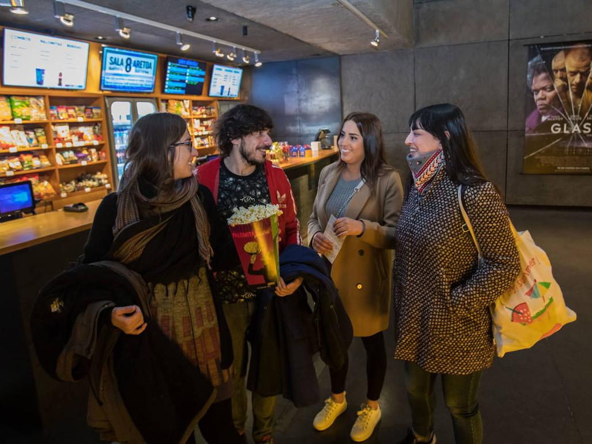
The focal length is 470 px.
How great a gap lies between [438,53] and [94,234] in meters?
7.41

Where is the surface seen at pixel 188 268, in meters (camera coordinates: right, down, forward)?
(-0.40, 0.17, 1.76)

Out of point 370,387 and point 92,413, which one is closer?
point 92,413

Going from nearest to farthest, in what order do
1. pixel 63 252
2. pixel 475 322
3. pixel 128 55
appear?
pixel 475 322, pixel 63 252, pixel 128 55

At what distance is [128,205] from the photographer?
1664mm

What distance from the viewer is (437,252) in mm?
1811

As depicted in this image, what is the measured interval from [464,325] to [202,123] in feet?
25.2

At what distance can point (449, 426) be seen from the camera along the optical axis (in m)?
2.51

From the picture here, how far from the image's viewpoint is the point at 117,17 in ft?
16.0

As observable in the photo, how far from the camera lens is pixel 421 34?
7846mm

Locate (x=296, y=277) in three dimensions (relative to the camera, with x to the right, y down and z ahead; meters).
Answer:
(0.00, 0.22, 1.83)

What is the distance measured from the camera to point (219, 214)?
2052mm

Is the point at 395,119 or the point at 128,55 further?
the point at 395,119

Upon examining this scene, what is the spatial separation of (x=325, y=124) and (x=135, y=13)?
15.1 feet

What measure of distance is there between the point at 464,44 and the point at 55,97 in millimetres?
6156

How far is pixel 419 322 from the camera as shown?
76.4 inches

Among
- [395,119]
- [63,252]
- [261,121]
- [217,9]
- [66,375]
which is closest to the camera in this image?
[66,375]

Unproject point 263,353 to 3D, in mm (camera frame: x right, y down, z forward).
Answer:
(-132, 538, 1929)

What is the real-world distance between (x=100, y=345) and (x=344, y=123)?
156cm

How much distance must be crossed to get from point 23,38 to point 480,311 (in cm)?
563

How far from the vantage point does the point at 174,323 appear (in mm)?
1734

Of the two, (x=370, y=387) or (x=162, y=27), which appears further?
(x=162, y=27)

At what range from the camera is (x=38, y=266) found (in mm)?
2506
